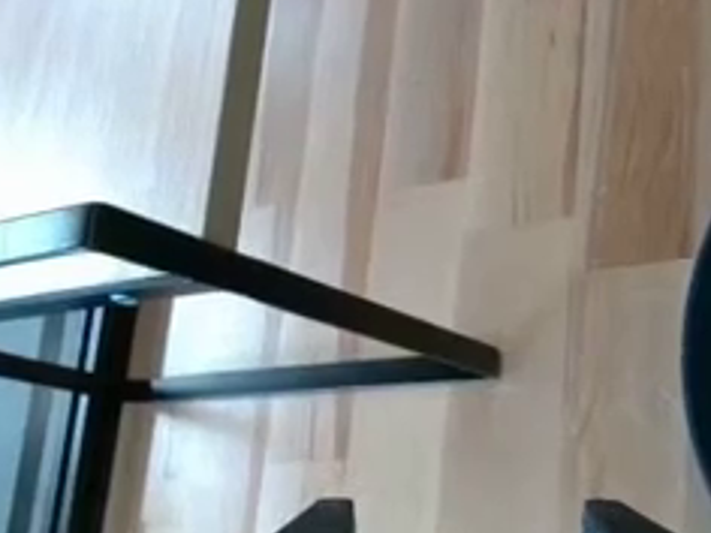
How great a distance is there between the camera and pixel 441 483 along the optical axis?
0.351 m

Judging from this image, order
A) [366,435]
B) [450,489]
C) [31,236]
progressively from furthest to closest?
[366,435] → [450,489] → [31,236]

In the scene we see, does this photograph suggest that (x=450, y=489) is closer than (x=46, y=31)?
No

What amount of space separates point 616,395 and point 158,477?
22.2 centimetres

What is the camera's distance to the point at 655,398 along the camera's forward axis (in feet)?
1.021

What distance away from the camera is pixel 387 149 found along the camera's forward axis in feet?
1.382

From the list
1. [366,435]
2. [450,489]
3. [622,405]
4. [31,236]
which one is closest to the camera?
[31,236]

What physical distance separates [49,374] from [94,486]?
0.060 meters

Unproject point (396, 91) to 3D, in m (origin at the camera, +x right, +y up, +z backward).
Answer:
(0.018, 0.073, -0.428)

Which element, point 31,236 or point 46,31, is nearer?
point 31,236

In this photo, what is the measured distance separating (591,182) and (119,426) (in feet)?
0.833

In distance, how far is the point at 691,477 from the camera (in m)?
0.295

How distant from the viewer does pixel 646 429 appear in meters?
0.310

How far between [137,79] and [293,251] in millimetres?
164

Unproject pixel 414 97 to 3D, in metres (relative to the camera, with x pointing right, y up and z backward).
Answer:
(0.025, 0.070, -0.421)

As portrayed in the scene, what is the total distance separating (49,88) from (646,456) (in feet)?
0.721

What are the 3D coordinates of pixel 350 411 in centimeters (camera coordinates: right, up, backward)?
(-0.2, -5.8, -38.7)

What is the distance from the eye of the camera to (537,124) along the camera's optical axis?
377 mm

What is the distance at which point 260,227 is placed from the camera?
454 millimetres

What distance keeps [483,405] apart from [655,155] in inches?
4.19

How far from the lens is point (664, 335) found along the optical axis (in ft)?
1.040

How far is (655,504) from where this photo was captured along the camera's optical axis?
0.982ft

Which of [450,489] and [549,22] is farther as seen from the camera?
[549,22]
